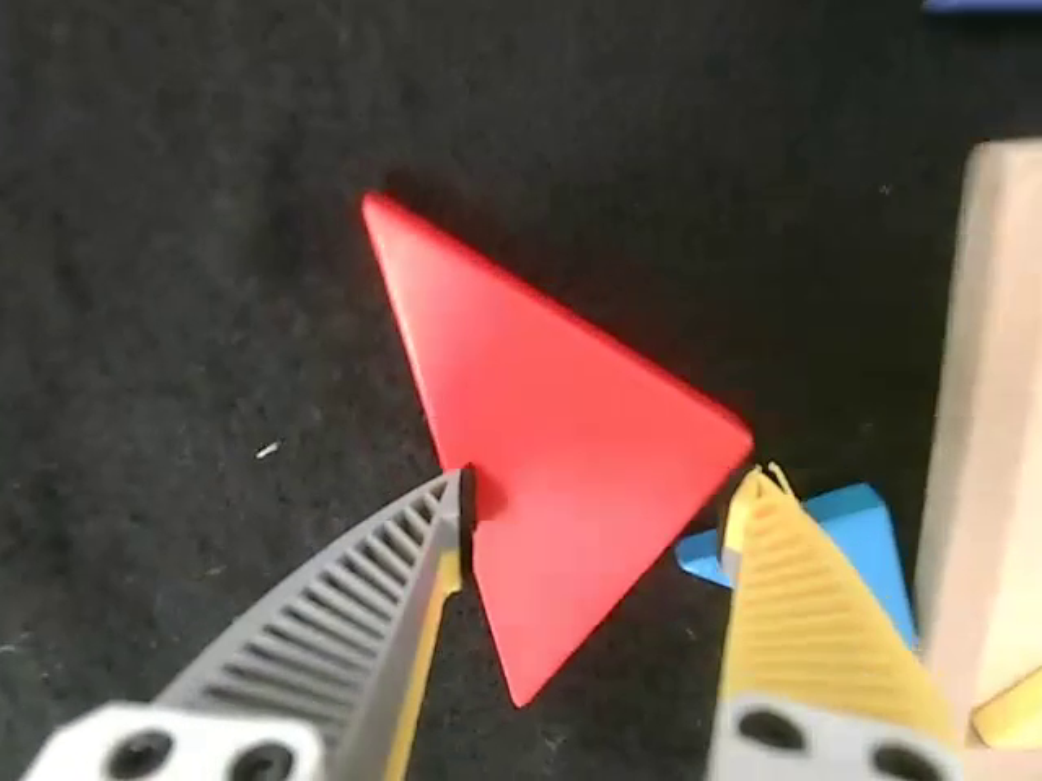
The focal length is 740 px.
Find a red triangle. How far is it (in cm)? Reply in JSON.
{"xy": [595, 451], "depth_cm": 11.1}
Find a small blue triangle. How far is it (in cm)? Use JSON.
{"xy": [852, 513], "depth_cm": 11.5}
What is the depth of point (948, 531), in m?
0.12
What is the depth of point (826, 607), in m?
0.09
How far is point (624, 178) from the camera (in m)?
0.10
